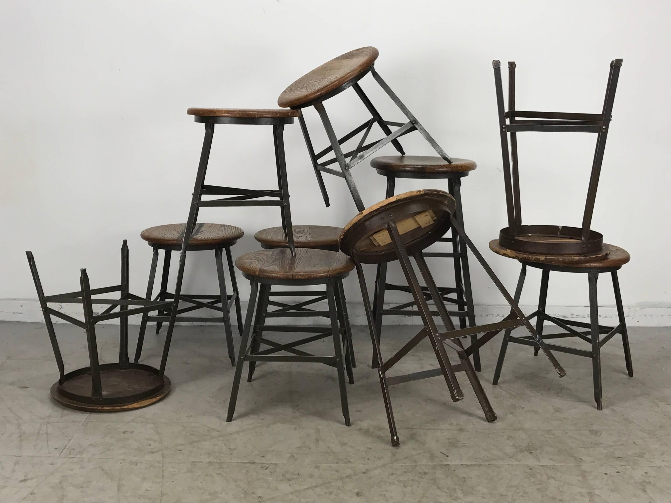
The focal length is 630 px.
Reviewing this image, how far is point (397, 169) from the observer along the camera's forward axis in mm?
3162

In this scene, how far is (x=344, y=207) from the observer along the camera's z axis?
4.19 metres

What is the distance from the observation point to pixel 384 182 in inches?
163

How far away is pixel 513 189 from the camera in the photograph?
3.57 metres

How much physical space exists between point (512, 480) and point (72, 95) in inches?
136

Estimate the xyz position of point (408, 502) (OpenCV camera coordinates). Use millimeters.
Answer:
(254, 870, 2186)

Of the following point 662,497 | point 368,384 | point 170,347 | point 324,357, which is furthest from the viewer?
point 170,347

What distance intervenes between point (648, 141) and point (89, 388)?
3664mm

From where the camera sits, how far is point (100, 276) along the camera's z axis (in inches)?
168

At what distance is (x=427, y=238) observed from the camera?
288 cm

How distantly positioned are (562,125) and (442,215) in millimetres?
701

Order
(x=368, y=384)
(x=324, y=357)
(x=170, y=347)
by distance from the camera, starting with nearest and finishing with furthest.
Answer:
(x=324, y=357) < (x=368, y=384) < (x=170, y=347)

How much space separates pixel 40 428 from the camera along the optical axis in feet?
8.84

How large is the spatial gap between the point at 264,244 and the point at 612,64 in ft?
6.14

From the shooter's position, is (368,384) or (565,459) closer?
(565,459)

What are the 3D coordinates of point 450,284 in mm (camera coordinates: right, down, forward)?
(775, 226, 4269)

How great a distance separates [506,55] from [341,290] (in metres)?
2.04

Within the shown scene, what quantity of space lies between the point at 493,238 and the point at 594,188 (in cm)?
147

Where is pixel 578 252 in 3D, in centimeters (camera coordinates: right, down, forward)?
(112, 1, 290)

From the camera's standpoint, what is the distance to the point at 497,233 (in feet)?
13.9

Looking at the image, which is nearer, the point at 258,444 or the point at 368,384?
the point at 258,444

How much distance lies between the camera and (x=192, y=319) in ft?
11.1

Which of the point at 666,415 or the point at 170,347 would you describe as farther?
the point at 170,347
